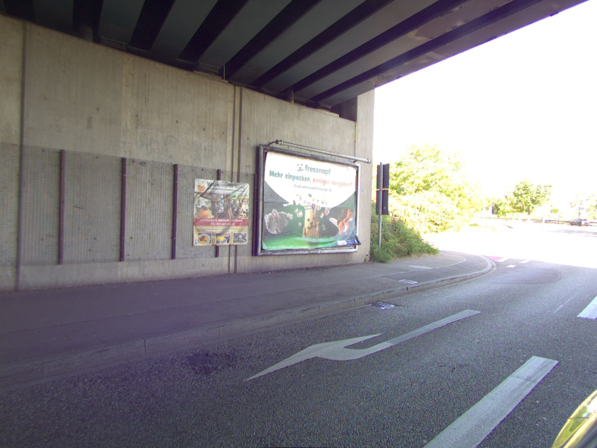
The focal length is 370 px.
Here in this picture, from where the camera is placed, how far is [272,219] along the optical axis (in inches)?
381

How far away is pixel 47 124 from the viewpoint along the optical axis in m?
6.52

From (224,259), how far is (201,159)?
7.65ft

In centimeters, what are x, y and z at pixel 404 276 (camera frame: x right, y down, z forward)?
(271, 130, 951)

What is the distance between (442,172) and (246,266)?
5280 centimetres

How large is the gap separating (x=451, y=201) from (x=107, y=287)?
50154mm

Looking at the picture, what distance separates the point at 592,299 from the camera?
304 inches

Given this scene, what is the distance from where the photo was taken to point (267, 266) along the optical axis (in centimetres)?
971

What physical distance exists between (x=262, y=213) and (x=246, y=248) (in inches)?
36.2

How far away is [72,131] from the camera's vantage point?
678 cm

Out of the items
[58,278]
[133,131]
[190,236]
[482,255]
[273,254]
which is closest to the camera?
[58,278]

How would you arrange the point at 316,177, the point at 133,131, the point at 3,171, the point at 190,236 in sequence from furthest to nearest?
the point at 316,177 > the point at 190,236 > the point at 133,131 > the point at 3,171

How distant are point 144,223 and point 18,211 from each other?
6.96 ft

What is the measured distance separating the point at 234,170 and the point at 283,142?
1.39 meters

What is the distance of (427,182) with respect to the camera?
58916mm

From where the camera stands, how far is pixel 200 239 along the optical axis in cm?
848

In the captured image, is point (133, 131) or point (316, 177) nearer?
point (133, 131)

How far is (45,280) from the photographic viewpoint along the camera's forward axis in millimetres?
6551

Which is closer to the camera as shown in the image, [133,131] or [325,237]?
[133,131]

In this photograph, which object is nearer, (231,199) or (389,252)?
(231,199)

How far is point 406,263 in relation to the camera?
477 inches

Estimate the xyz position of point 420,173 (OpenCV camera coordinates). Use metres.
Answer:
(18.99, -7.51, 57.81)

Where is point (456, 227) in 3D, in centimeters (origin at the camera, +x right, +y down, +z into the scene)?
(2123, 42, 5002)
